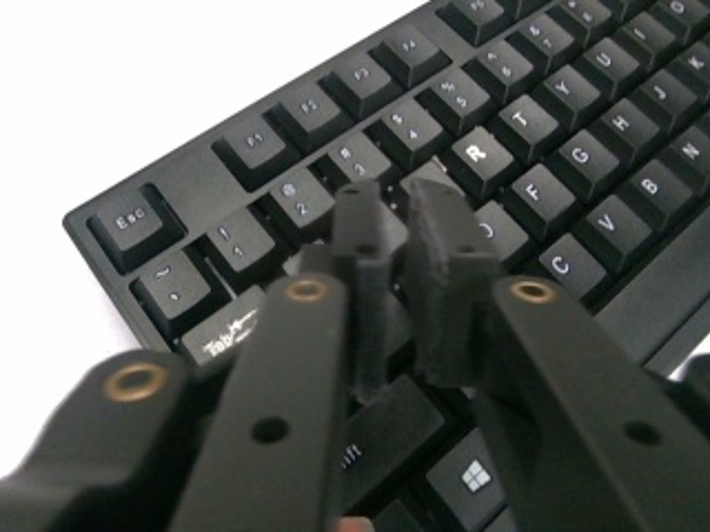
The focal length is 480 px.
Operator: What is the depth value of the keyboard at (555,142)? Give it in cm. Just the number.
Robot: 13.8
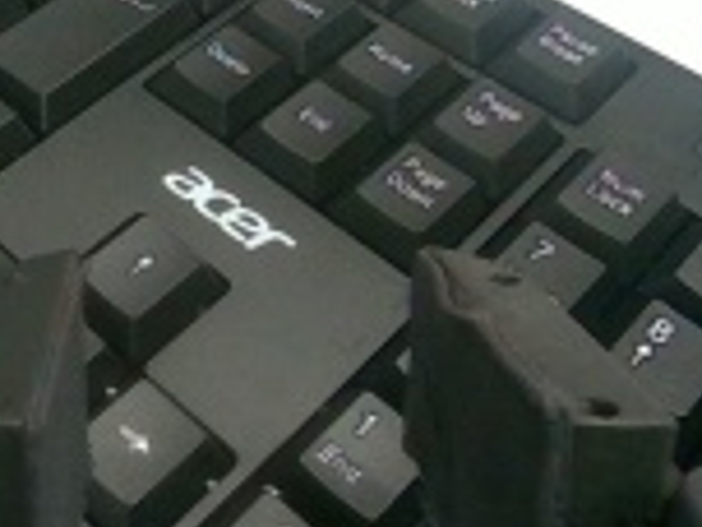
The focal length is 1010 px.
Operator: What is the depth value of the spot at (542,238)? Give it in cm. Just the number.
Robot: 15.1
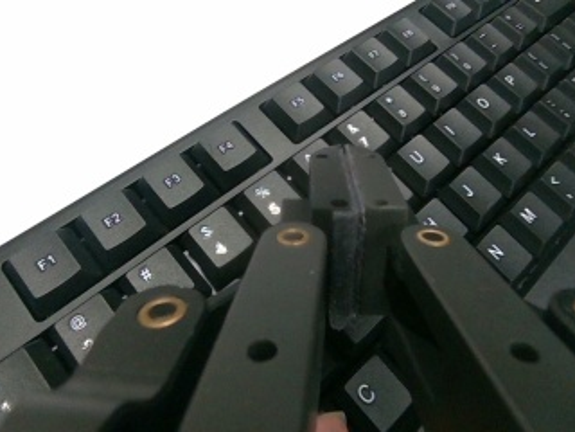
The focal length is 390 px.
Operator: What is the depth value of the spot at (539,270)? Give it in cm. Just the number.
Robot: 11.4
